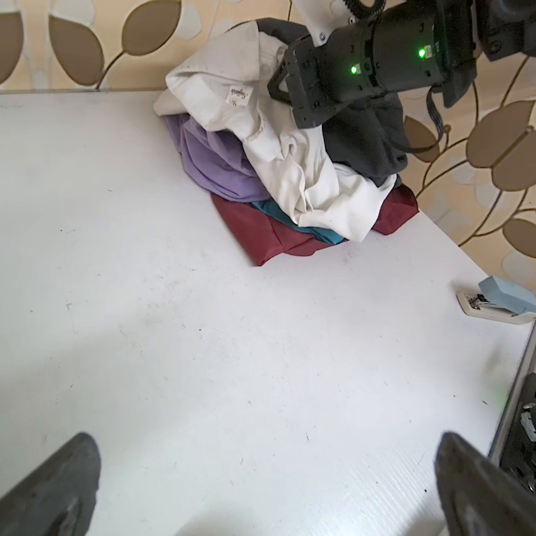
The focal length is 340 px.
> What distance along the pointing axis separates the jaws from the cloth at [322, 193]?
around 34.7cm
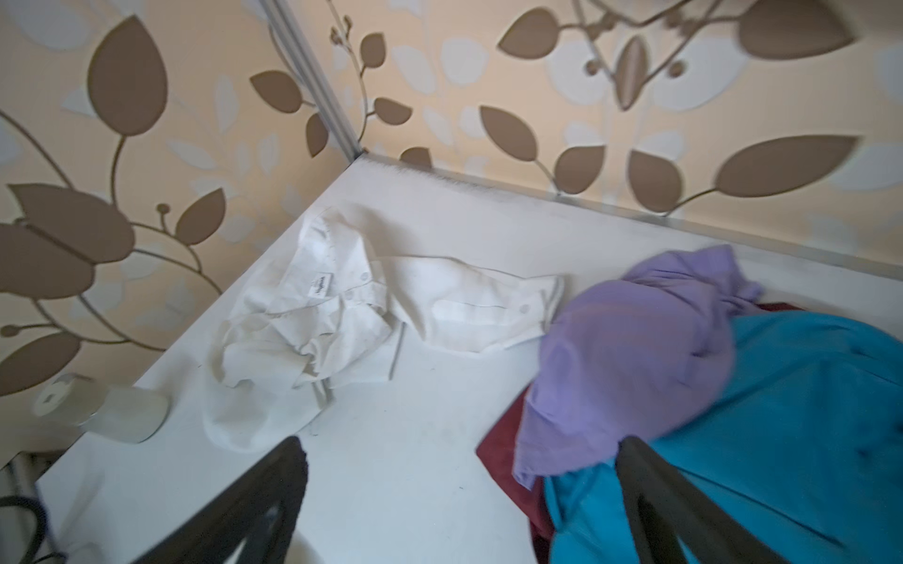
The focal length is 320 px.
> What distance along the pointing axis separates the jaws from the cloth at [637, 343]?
around 16.6cm
